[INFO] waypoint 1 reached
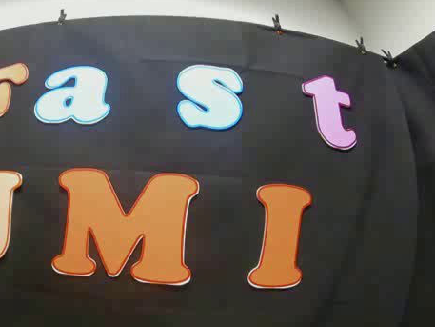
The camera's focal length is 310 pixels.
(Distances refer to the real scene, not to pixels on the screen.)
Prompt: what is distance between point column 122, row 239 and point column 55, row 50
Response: Close to 69.6 centimeters.

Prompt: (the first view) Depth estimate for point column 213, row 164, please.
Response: The camera is 79.9 centimeters from point column 213, row 164.

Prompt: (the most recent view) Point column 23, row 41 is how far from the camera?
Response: I'd estimate 82.7 centimeters.

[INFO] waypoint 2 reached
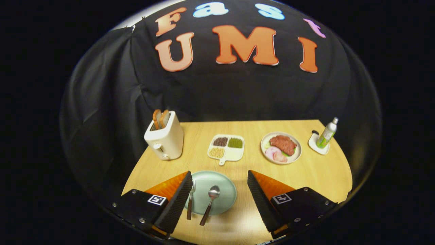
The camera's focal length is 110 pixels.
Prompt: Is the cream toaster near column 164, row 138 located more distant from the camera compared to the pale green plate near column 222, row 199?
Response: yes

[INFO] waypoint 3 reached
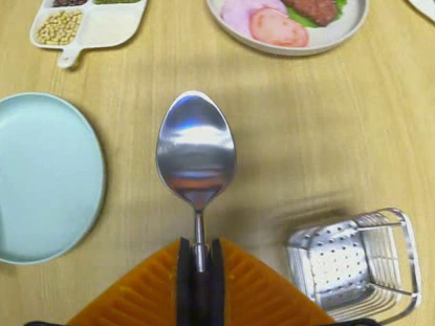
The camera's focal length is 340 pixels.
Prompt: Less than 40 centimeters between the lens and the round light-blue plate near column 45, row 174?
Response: yes

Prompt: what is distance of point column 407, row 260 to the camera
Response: 29.3 centimeters.

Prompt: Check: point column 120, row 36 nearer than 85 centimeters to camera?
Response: yes

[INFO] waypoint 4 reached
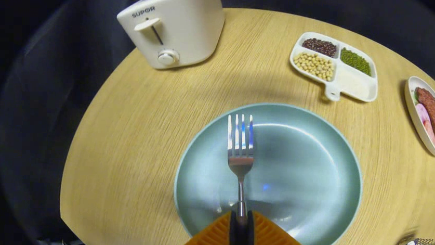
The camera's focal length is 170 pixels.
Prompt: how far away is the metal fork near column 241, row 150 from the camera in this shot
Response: Approximately 16.7 centimeters.

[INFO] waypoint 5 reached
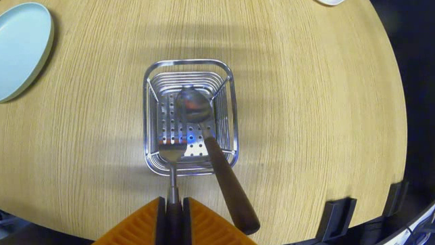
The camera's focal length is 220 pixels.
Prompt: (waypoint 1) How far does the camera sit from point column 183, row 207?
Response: Its depth is about 75.4 centimeters.

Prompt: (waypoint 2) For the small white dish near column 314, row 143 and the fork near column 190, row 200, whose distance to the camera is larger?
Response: That would be the small white dish.

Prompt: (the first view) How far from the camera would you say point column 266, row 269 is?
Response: Approximately 76.5 centimeters.

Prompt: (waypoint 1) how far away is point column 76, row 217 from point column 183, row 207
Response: That's roughly 26.9 centimeters.

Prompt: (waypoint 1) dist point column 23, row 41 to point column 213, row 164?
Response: About 76.7 centimeters apart.

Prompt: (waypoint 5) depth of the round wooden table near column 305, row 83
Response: Around 30.3 centimeters.

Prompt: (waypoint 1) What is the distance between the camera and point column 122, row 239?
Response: 70.9 centimeters, roughly.

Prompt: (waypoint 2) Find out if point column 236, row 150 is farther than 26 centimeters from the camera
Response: yes

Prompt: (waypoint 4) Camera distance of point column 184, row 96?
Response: 25.6 centimeters from the camera.

